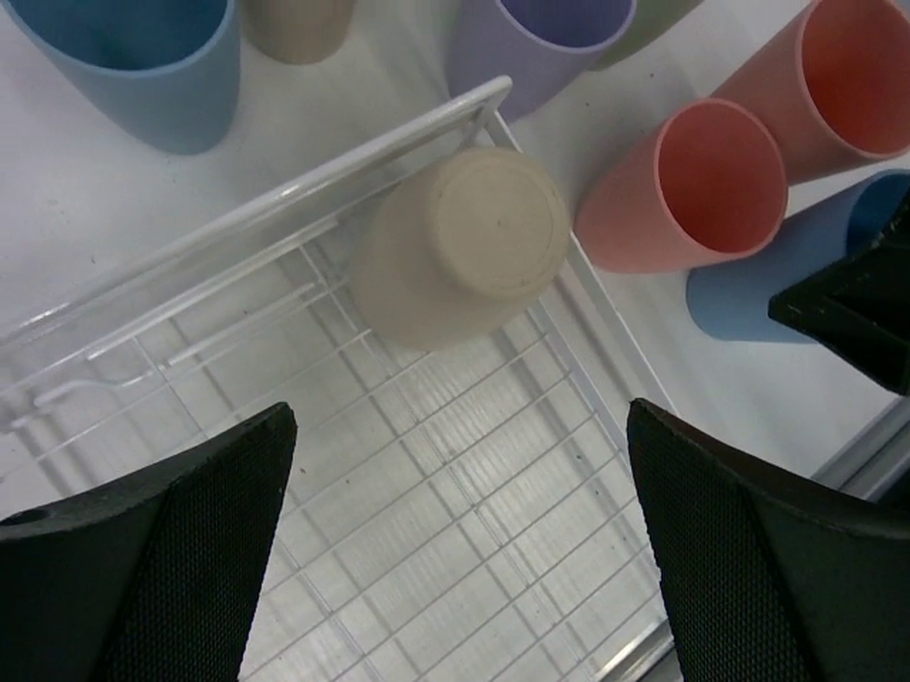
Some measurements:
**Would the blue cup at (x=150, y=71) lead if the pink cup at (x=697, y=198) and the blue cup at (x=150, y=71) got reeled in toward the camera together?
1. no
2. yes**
2.

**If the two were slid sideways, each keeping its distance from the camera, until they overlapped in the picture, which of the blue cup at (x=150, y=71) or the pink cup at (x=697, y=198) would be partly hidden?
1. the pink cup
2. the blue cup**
1.

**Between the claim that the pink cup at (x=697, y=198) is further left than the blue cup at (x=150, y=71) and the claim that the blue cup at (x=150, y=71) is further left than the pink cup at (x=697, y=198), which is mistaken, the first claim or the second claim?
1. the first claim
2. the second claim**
1.

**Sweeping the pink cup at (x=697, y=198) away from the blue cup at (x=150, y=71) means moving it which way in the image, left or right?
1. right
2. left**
1.

